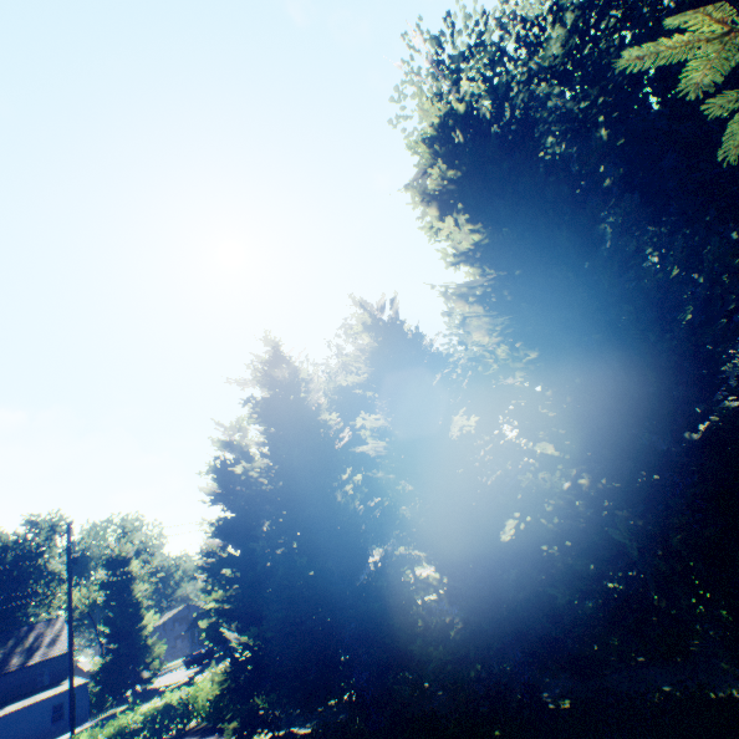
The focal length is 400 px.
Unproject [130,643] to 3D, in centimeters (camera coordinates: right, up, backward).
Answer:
(-2465, -2825, -4116)

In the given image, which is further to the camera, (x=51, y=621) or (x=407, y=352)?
(x=51, y=621)

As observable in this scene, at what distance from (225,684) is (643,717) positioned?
1305 centimetres

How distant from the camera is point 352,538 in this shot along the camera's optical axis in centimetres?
1233

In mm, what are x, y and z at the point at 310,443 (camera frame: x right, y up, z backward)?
(-2285, -2870, -15452)

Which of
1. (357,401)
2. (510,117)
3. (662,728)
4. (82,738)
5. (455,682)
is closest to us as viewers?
(662,728)

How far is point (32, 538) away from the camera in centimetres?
5819

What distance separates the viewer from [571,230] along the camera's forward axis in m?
9.12

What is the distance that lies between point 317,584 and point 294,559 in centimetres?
109

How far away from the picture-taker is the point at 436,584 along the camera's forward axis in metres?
11.5

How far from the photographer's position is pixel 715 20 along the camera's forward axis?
122 inches

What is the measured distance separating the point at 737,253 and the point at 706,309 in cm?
377

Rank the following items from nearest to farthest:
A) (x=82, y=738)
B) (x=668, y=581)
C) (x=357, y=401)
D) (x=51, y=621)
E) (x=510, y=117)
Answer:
1. (x=668, y=581)
2. (x=510, y=117)
3. (x=82, y=738)
4. (x=357, y=401)
5. (x=51, y=621)

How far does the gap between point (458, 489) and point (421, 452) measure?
1720mm

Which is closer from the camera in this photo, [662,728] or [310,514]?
[662,728]

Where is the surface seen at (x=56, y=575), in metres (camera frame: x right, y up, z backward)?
(-44.80, -29.49, -57.38)

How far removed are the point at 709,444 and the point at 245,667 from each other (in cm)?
1490

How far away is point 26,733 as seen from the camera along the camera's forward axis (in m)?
37.3

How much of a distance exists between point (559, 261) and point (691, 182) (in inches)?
560

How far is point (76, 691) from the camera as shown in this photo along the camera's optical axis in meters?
40.9

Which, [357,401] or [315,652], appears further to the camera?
[357,401]

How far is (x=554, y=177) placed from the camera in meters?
8.91

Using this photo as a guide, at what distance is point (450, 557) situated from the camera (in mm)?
10565
